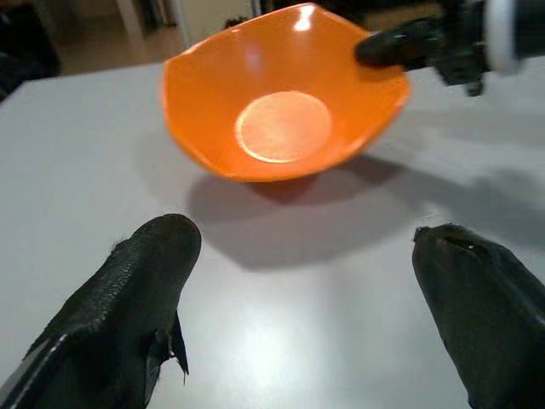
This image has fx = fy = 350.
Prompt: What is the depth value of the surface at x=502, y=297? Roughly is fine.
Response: 7 cm from the camera.

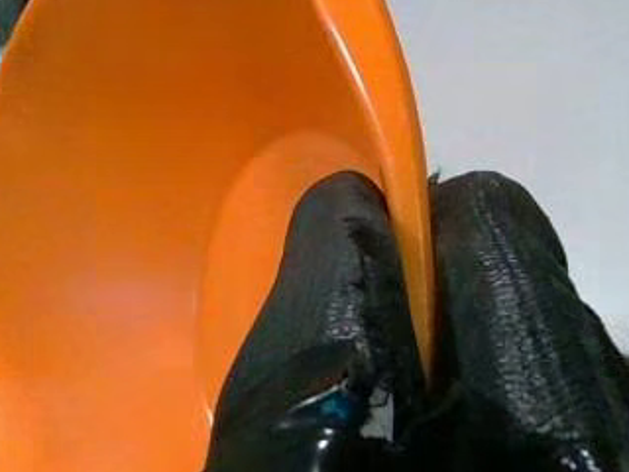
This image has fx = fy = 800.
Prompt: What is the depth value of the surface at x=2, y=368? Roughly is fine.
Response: 21 cm from the camera.

